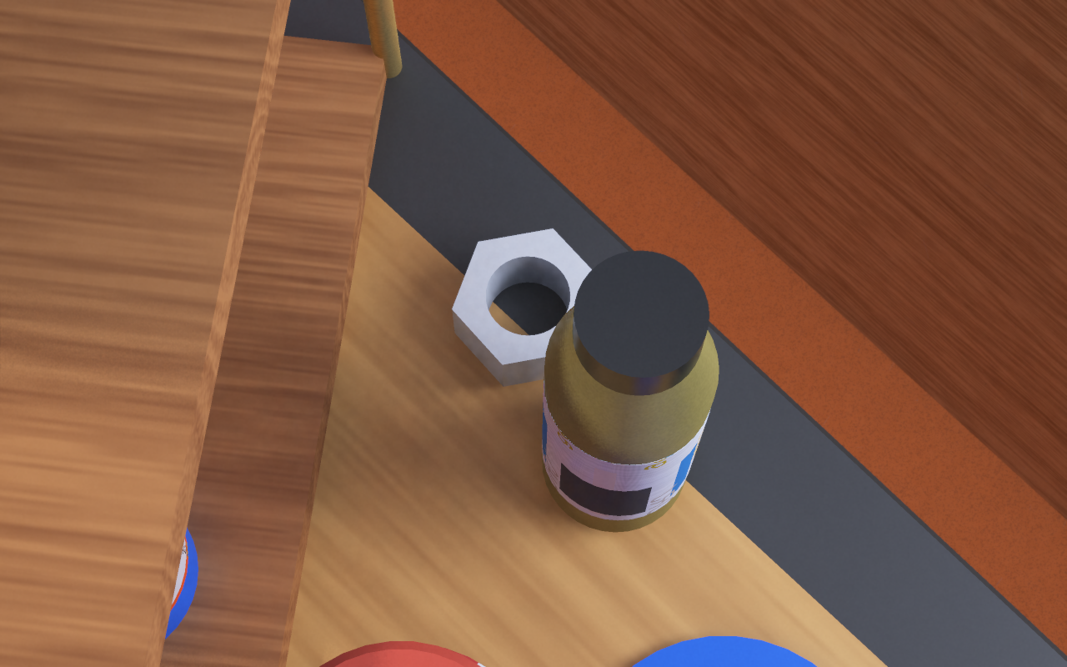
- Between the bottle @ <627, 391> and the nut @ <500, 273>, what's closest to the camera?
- the bottle
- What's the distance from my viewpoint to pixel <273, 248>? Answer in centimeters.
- about 49.2 cm
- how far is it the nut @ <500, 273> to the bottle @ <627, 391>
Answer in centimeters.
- about 12.2 cm
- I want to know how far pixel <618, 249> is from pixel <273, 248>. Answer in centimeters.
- about 10.4 cm
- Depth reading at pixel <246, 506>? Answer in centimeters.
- about 46.5 cm
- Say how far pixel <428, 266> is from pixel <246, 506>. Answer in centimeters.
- about 9.2 cm
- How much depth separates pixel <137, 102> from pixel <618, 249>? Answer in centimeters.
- about 16.2 cm
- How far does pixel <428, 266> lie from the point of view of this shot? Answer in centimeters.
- about 50.3 cm
